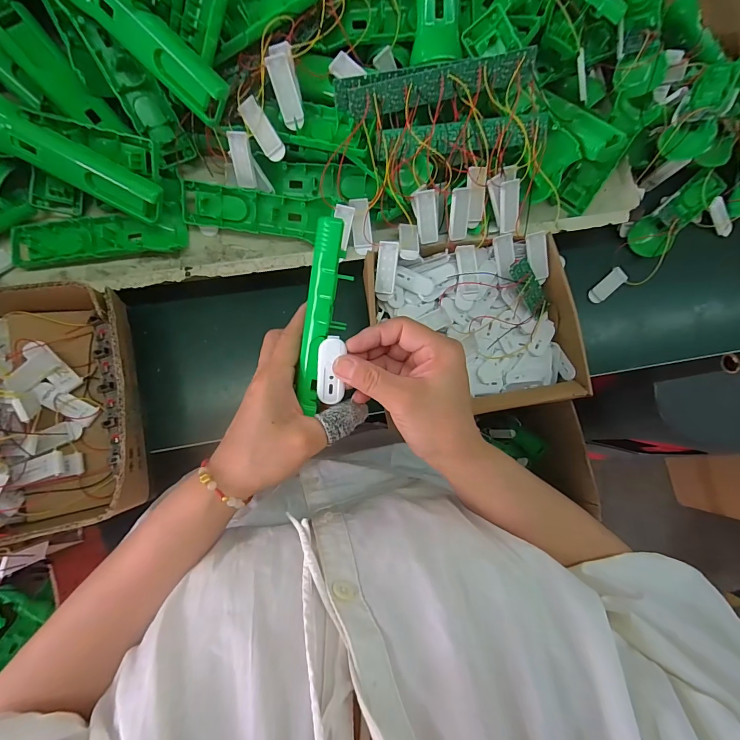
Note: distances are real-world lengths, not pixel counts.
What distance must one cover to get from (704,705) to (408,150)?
1.373 feet

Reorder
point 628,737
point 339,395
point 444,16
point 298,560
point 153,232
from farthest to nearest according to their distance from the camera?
point 153,232, point 444,16, point 339,395, point 298,560, point 628,737

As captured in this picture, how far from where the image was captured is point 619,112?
0.409 meters

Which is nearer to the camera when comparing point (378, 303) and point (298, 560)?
point (298, 560)

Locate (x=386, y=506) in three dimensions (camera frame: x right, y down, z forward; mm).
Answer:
(12, 102, 280)

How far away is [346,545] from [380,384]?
0.105 m

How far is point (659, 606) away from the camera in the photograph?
0.720 ft

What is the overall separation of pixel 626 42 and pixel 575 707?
57.1cm

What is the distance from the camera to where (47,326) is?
0.361 m

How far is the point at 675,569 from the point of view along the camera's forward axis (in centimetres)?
25.0

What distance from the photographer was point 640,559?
25.4cm

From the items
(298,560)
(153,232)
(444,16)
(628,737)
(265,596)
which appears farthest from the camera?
(153,232)

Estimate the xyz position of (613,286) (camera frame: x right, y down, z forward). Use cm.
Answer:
(29.7, -10.2, 45.8)

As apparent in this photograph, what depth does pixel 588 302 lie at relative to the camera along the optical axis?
1.510 ft

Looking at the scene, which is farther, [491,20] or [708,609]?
[491,20]

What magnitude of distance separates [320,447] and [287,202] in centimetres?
26.3

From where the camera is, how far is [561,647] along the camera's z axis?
0.189m

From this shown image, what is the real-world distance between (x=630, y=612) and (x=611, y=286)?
0.372 m

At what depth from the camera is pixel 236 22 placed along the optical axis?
33.0 centimetres

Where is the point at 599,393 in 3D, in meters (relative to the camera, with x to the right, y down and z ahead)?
(0.422, 0.043, 0.690)

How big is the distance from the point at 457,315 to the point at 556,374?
0.130 meters

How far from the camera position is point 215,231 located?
39.9 centimetres

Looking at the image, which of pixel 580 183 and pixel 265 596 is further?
pixel 580 183
